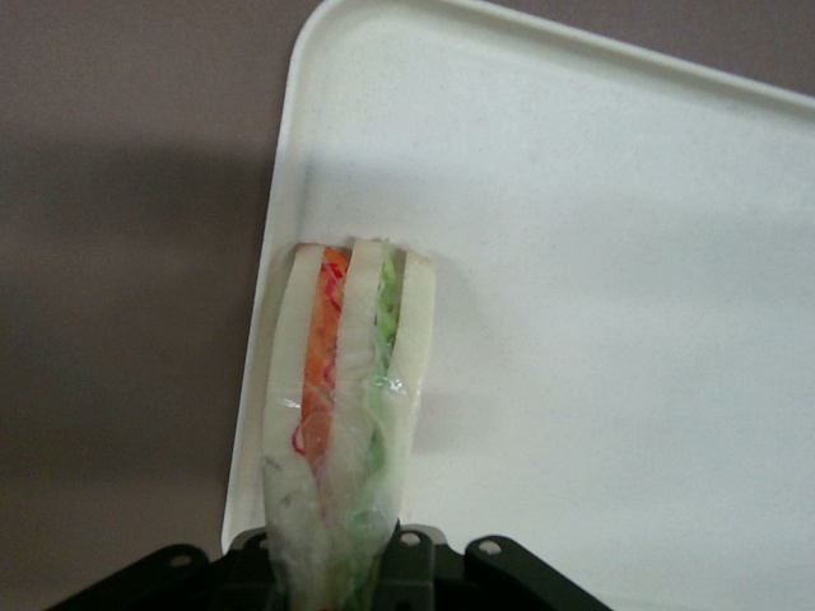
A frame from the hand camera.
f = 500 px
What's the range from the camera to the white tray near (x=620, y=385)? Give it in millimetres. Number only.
226

